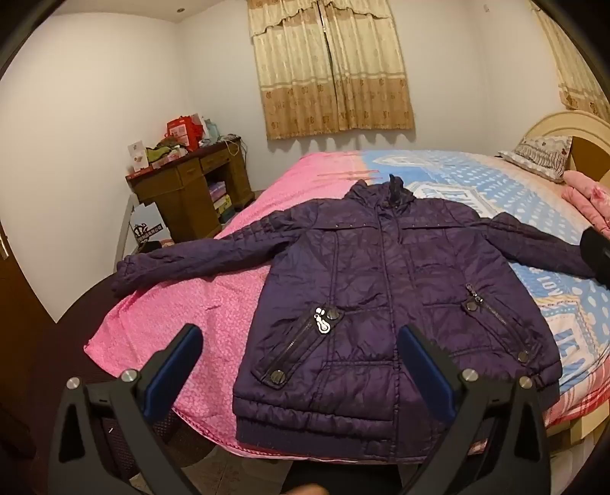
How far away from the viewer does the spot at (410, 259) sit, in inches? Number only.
14
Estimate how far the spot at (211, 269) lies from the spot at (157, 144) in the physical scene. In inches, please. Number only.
83
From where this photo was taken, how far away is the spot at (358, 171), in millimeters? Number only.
968
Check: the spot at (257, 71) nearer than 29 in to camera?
nope
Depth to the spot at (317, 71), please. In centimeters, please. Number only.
168
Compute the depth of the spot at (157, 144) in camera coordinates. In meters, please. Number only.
1.75
